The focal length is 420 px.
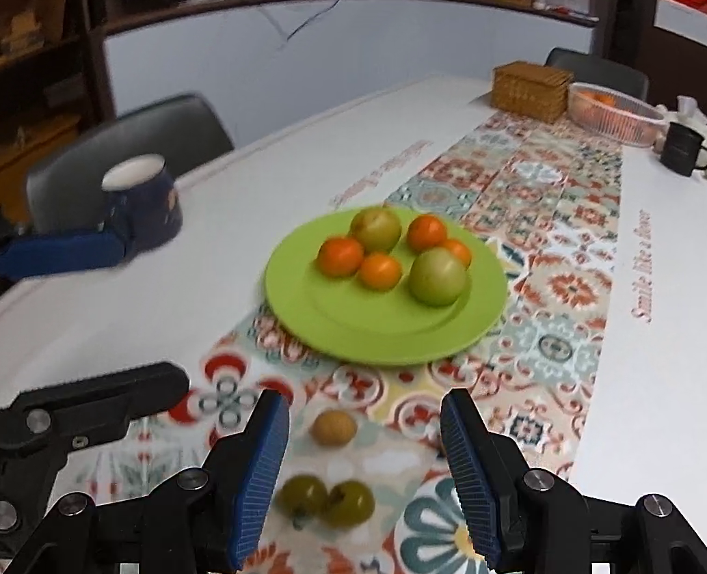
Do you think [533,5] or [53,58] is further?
[533,5]

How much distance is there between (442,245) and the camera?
391 mm

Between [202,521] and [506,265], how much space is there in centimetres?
40.5

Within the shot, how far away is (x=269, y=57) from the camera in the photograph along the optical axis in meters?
1.213

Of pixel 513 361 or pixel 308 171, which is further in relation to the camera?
pixel 308 171

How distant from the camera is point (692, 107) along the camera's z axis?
0.692 metres

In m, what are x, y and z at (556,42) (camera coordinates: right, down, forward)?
(0.904, -1.098, 1.498)

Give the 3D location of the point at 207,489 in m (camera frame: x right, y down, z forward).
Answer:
(-0.030, 0.041, 0.075)

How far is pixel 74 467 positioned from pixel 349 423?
0.212m

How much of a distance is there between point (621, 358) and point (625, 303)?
3.32 inches

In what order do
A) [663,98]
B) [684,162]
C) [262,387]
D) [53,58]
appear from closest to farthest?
[262,387]
[684,162]
[53,58]
[663,98]

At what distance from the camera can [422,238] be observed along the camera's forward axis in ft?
1.321

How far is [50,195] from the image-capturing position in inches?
18.33

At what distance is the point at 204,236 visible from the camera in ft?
1.532

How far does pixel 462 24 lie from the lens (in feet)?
5.530

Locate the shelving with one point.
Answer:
[16,20]

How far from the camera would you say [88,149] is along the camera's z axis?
512mm

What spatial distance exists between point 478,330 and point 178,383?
0.843ft
